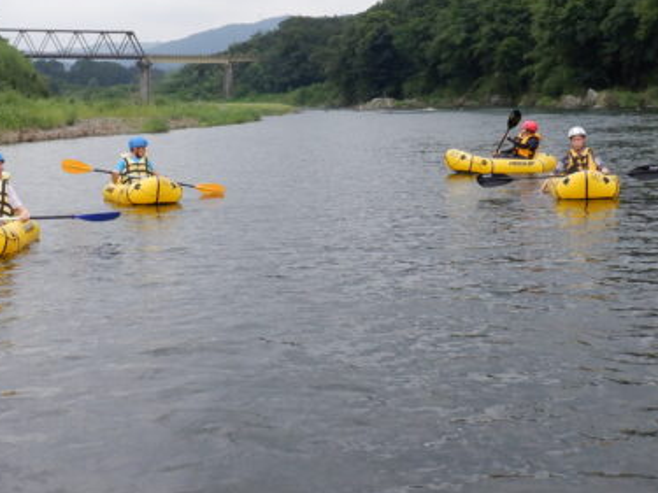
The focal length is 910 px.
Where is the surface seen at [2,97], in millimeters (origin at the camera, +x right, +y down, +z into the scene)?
(-17763, -8085, 47978)

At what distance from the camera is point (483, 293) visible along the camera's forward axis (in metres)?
10.2

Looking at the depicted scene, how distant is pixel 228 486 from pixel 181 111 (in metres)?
61.2

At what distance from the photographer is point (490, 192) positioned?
1954cm

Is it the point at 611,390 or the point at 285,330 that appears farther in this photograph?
the point at 285,330

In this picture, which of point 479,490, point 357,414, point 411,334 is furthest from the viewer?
point 411,334

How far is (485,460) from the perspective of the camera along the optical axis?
587 cm

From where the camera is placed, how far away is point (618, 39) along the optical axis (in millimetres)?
74654

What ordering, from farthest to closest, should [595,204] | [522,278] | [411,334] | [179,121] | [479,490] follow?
[179,121]
[595,204]
[522,278]
[411,334]
[479,490]

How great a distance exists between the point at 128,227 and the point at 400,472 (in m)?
10.5

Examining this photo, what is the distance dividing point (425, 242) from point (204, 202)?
6.52 m

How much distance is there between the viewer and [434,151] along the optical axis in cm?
3245

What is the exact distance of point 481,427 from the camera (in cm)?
638

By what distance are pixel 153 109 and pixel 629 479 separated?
57319mm

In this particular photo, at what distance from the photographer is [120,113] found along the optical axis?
181 ft

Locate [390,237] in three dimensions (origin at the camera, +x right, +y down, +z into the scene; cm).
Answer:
(91, -15, 1401)

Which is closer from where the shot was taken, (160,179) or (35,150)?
(160,179)

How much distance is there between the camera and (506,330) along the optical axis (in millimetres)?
8681

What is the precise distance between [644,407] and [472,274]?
458 centimetres

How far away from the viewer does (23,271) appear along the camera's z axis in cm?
1169

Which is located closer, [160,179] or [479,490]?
[479,490]

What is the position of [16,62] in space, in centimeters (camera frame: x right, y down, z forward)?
(-2354, -1385, 6630)

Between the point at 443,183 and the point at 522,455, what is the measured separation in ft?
52.3
